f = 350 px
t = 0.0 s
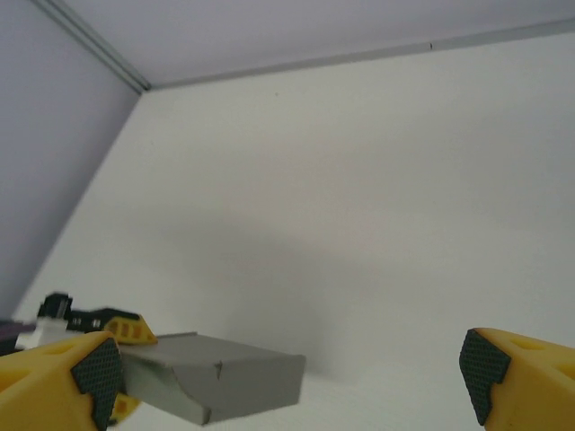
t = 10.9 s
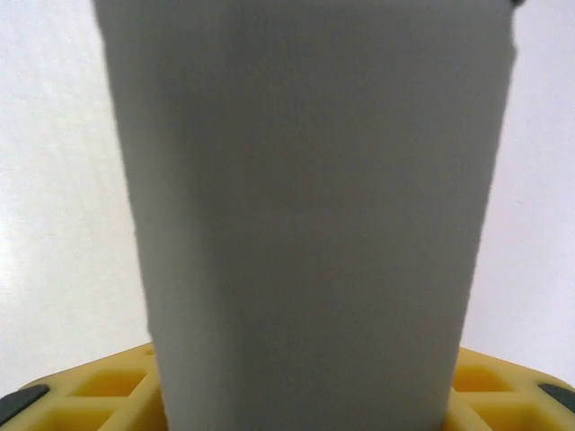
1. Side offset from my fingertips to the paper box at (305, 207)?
right 0.1 cm
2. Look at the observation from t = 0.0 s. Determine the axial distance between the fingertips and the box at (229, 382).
roughly 9.6 cm
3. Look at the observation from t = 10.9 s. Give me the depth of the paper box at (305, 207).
roughly 4.2 cm
